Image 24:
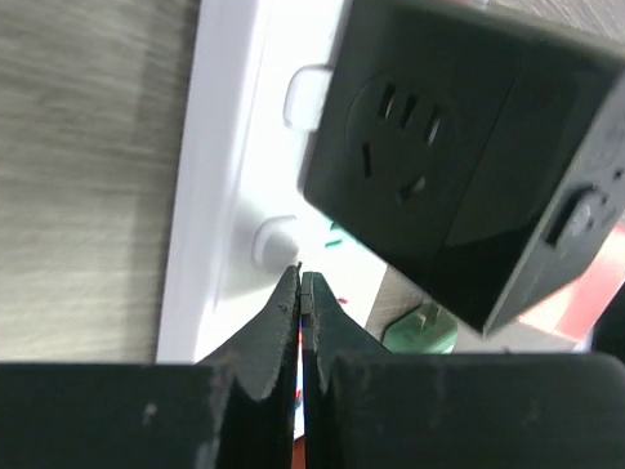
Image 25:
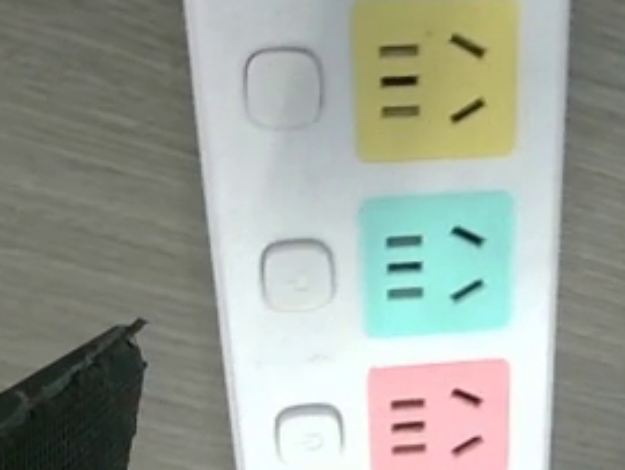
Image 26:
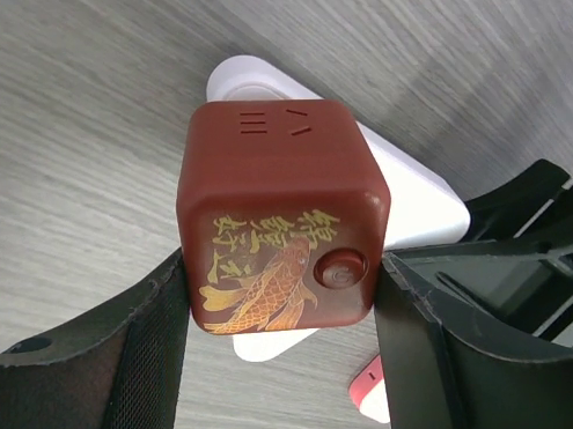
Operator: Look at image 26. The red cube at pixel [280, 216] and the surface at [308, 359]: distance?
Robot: 21.3 centimeters.
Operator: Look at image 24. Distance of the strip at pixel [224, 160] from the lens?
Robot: 12.1 centimeters.
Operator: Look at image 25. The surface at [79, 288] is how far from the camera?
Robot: 23.5 centimeters.
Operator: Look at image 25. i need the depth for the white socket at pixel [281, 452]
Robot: 21.5 centimeters.
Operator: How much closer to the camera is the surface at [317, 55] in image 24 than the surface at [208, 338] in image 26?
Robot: 14.1 centimeters.
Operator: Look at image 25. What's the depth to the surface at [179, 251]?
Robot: 23.2 centimeters.
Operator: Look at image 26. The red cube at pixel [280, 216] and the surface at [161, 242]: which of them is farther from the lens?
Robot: The surface at [161, 242].
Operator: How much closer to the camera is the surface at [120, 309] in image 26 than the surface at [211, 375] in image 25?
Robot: 14.9 centimeters.
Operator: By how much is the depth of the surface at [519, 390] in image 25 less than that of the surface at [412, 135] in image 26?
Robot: 3.9 centimeters.
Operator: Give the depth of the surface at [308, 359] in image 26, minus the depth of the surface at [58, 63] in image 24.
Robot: 19.2 centimeters.
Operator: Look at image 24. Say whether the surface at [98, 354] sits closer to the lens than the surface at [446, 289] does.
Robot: No.
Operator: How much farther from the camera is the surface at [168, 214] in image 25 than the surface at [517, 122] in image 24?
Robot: 14.0 centimeters.
